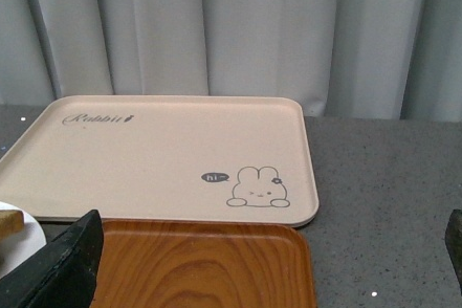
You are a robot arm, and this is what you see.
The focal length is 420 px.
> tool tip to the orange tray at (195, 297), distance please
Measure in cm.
28.4cm
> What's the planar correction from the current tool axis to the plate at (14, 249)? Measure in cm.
left by 20.6cm, down by 21.5cm
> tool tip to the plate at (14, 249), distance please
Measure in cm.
35.5cm
